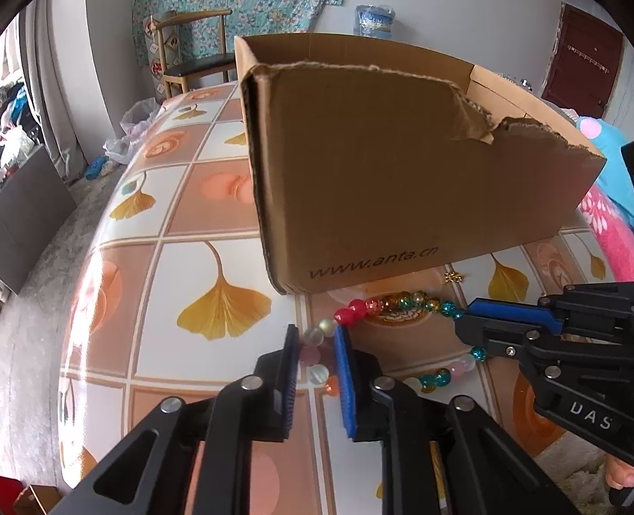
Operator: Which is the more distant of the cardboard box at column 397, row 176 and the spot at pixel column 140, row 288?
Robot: The spot at pixel column 140, row 288.
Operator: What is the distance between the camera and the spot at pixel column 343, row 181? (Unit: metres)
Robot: Roughly 0.08 m.
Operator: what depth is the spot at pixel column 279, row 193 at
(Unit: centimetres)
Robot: Roughly 8 cm.
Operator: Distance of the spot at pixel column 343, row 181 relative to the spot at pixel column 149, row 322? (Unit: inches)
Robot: Roughly 5 in.
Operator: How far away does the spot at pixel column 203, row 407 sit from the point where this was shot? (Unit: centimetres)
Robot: Roughly 7 cm.
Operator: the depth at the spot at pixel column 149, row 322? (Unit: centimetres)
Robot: Roughly 12 cm.
